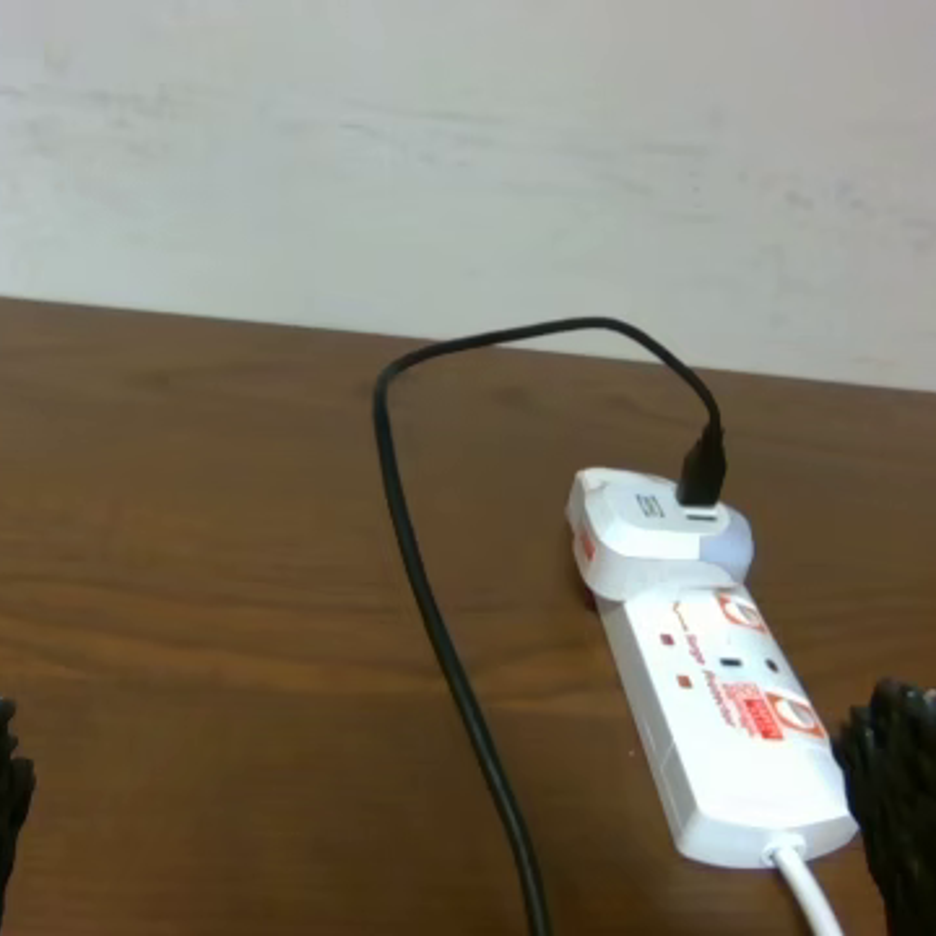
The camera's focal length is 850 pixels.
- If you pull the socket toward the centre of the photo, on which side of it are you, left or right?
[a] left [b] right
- a
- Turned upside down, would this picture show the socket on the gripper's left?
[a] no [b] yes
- b
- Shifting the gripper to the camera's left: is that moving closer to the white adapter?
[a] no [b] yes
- a
